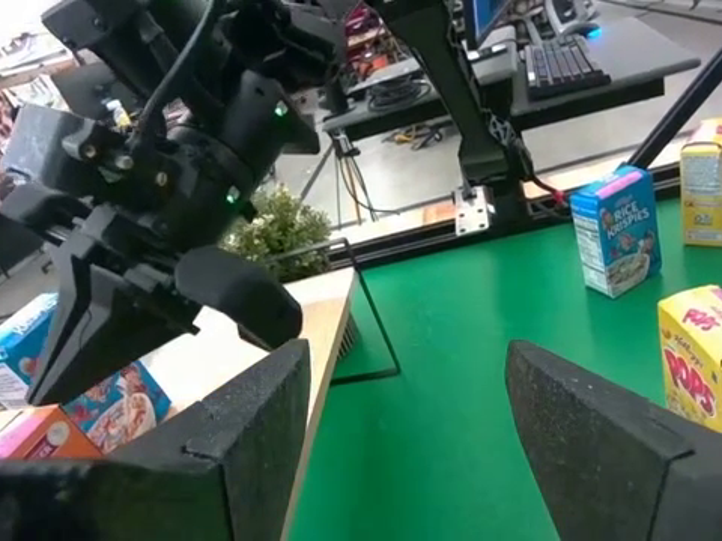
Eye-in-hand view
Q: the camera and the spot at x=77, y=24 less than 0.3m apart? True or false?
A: true
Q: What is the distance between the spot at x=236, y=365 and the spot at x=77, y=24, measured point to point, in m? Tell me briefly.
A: That's roughly 0.273m.
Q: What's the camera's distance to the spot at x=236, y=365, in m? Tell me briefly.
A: About 0.413m.
